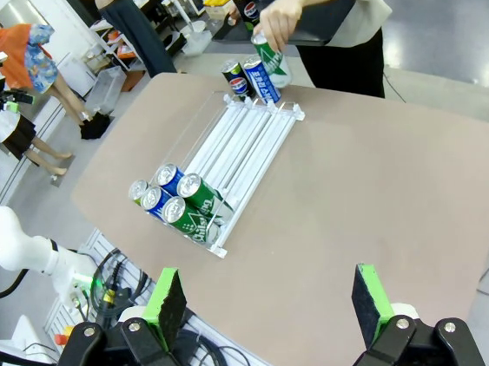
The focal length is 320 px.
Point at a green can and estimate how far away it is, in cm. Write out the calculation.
Position in the image: (206, 198)
Endpoints: (197, 209), (213, 189)
Size in the image = √((213 - 197)² + (209 - 189)²) = 26 px
Actual size ≈ 4.9 cm
Distance from the camera = focal length × actual size / size in the image = 320 × 4.9 / 26 = 60.3 cm
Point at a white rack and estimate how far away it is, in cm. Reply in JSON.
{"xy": [233, 154], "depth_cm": 75.5}
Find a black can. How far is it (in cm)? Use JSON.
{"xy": [233, 70], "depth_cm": 76.2}
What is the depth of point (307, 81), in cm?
213.1
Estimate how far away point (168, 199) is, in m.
0.592
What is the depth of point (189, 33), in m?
2.939
